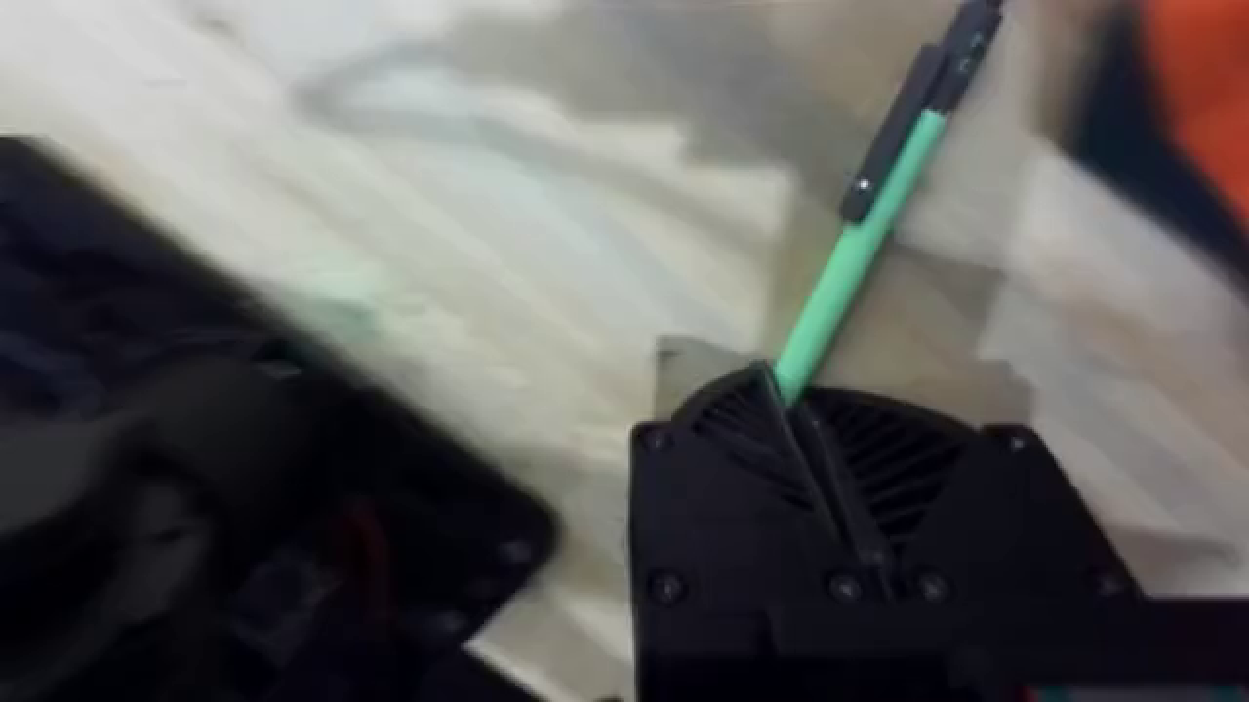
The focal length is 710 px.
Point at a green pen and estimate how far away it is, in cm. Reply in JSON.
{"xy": [857, 246], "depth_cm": 18.5}
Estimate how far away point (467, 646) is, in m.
0.26
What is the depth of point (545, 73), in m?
0.19
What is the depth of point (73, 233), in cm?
20.3
